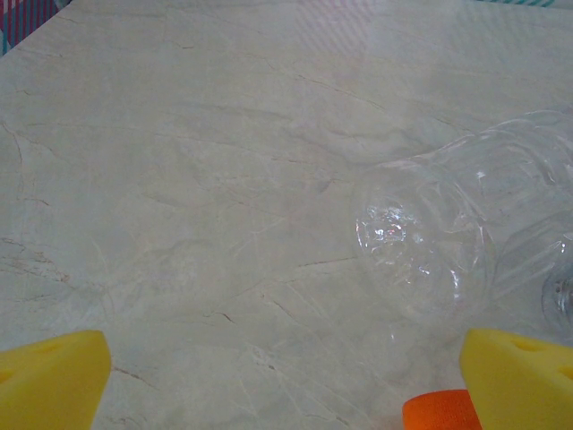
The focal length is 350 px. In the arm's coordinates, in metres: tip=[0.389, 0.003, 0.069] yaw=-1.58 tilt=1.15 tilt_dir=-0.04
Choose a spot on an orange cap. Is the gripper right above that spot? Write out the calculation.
Orange cap: pixel (439, 412)
Where the gripper would land: (276, 395)
Gap right in the picture: about 0.054 m
Gap up in the picture: about -0.009 m
Picture right, in the arm's axes = (cos(yaw), sin(yaw)) = (cos(-1.58), sin(-1.58)) = (-0.009, -1.000)
Picture up, in the arm's axes = (-sin(yaw), cos(yaw)) = (1.000, -0.009)
Move = gap right * picture right + gap up * picture up = 0.054 * (-0.009, -1.000) + (-0.009) * (1.000, -0.009) = (-0.009, -0.054) m
Goal = tip + move = (0.389, 0.003) + (-0.009, -0.054) = (0.380, -0.051) m
Length of the move = sqrt((-0.009)^2 + (-0.054)^2) = 0.055 m
Lined up (within 0.02 m)? 0.055 >= 0.02, so no
